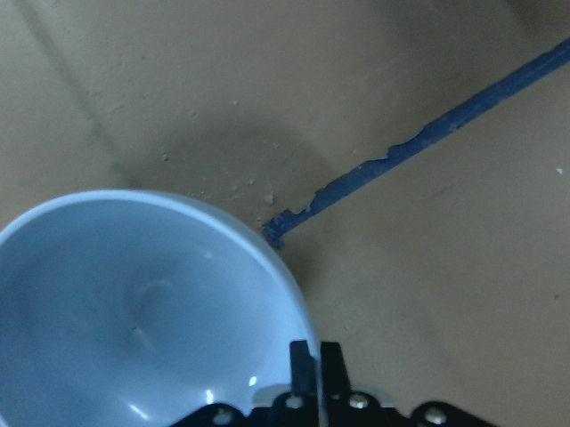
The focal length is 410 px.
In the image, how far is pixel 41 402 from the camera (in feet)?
0.55

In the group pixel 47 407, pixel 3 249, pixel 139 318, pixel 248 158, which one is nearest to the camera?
pixel 3 249

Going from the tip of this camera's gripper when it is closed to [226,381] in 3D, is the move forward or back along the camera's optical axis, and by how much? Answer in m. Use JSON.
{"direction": "forward", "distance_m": 0.029}

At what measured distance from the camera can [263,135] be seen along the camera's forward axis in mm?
215

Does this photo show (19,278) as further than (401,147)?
No

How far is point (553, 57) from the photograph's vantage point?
8.13 inches

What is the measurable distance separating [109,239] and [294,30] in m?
0.14

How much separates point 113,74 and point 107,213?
0.300 ft

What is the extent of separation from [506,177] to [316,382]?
0.15 meters

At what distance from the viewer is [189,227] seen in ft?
0.58

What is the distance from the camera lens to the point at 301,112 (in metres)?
0.21

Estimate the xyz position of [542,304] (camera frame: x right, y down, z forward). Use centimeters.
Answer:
(13.7, 4.8, 22.0)

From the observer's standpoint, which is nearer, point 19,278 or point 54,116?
point 19,278

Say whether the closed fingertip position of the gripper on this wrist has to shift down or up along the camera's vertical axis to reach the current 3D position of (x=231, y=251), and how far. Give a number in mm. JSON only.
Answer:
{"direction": "up", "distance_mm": 41}

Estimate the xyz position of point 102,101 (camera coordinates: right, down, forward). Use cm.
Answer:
(-9.6, -5.9, 21.5)

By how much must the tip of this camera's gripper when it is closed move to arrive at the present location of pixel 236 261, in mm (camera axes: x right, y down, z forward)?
(-35, -37, 24)

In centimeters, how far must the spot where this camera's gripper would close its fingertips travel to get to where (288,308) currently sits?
2.6

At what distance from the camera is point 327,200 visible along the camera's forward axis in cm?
21.7

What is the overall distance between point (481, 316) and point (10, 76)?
28.0cm

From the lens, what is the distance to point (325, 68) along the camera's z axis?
0.21m

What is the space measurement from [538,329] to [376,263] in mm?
95

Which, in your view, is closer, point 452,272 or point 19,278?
point 19,278

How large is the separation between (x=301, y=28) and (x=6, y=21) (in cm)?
15.3

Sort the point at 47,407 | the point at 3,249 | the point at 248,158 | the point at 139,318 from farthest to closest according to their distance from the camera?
1. the point at 248,158
2. the point at 139,318
3. the point at 47,407
4. the point at 3,249

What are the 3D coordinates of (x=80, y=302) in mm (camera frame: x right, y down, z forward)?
(-89, 37, 177)

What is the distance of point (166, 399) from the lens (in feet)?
0.62

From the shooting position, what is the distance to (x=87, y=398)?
0.584ft
